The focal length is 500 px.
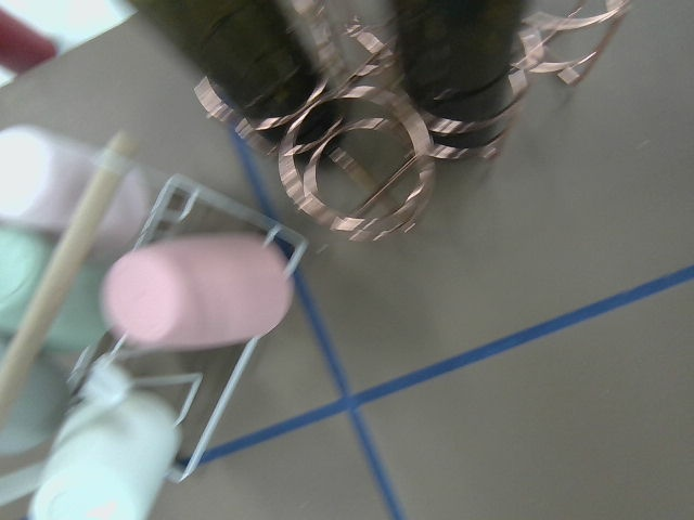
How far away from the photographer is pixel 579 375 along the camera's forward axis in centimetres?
38.2

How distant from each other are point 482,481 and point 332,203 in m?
0.250

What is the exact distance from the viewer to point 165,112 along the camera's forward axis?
0.458 metres

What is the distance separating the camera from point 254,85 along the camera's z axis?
1.116ft

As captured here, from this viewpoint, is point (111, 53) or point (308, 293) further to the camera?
point (111, 53)

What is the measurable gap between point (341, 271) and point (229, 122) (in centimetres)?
16.7

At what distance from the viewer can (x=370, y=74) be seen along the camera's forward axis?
412 mm

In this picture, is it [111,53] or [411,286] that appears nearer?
[411,286]

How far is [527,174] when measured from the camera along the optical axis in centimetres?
40.3

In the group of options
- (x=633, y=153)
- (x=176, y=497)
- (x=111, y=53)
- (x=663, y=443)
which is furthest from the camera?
(x=111, y=53)

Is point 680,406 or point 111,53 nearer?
point 680,406

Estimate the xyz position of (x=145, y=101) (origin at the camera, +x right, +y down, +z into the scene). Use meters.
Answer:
(-0.185, -0.149, 0.463)

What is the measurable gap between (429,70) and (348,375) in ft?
0.778

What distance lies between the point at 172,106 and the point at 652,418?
0.469 m

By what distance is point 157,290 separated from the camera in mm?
266

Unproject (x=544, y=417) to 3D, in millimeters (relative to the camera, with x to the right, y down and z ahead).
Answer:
(150, 118, 383)

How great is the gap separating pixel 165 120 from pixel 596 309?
39.8 cm

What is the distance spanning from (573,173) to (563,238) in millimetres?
52

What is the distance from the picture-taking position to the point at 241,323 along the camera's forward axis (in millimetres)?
312

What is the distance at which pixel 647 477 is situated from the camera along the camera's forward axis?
1.205 feet

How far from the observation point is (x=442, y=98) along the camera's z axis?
34.6 cm

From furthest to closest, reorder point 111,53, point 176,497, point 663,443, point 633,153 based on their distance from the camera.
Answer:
point 111,53 > point 176,497 > point 633,153 > point 663,443

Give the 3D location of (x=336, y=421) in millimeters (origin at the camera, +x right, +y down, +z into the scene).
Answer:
(-9, 128, 407)
